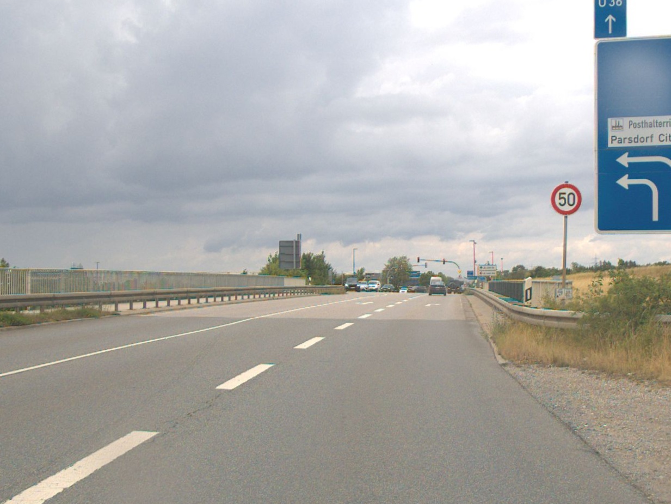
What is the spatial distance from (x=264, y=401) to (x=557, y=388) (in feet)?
13.5

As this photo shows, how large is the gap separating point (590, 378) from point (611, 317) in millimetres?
2214

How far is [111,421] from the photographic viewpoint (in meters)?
8.56

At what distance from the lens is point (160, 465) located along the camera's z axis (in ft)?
22.2

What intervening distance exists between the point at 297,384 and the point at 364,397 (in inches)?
53.2

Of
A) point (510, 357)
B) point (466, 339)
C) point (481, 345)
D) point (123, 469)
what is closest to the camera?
point (123, 469)

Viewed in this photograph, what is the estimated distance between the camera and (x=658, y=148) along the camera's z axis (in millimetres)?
16167

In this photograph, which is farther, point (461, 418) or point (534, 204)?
point (534, 204)

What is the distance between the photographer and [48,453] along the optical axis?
7.01 m

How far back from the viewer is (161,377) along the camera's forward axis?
39.5ft

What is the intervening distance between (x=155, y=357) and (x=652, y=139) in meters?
9.73

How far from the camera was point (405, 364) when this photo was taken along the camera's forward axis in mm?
14088

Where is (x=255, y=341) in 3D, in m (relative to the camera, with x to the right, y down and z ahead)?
(-1.65, 1.76, 18.18)

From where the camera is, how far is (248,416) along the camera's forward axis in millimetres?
8998

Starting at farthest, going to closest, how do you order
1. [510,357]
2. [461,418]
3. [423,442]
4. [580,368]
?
[510,357], [580,368], [461,418], [423,442]

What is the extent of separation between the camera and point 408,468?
6.60m

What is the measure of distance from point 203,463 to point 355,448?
134 centimetres

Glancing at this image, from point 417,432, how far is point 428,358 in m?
6.87

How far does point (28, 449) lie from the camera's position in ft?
23.8

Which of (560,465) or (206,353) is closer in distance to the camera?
(560,465)

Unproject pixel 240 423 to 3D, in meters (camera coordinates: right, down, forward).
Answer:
(-0.92, 1.58, 8.52)

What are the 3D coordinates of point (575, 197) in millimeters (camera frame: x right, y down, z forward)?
(4558, -980, 16576)

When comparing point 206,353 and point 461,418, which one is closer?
point 461,418
